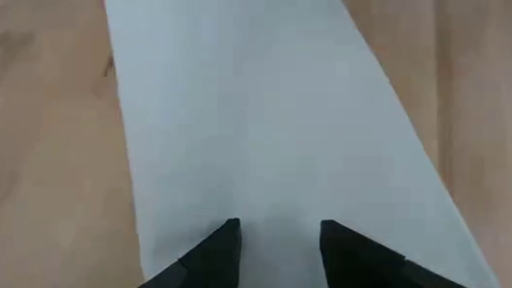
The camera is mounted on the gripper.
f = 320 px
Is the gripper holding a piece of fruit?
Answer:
No, it isn't holding any fruit.
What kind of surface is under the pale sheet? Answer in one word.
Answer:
Wooden
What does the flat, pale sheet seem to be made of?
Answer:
Paper or thin cloth
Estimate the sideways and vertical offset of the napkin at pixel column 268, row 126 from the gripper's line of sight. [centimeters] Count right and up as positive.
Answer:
-0.3, 3.1
